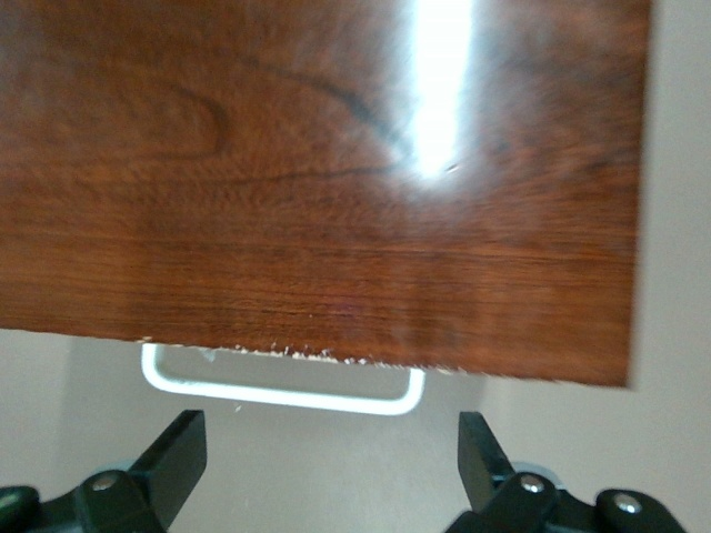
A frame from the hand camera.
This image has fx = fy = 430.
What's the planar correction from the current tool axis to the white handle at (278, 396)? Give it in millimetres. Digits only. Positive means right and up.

(-65, -74)

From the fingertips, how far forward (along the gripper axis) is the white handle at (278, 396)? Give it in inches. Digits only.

8.9

